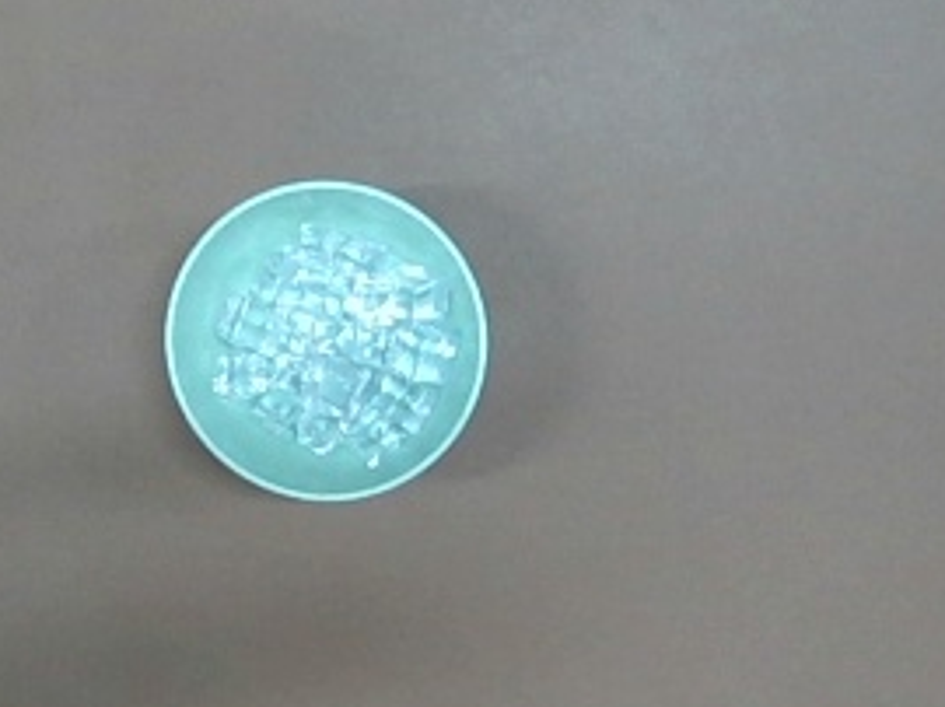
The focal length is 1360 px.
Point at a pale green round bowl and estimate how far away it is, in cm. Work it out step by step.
Location: (204, 390)
Edge pixels: (170, 380), (482, 302)
Apparent size = sqrt((482 - 170)^2 + (380 - 302)^2) = 322 px
Physical size ≈ 13.6 cm
Distance from the camera = focal length * physical size / apparent size = 1360 * 13.6 / 322 = 57.4 cm
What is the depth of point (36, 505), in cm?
62.8
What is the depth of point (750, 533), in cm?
63.8
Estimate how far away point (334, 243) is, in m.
0.59
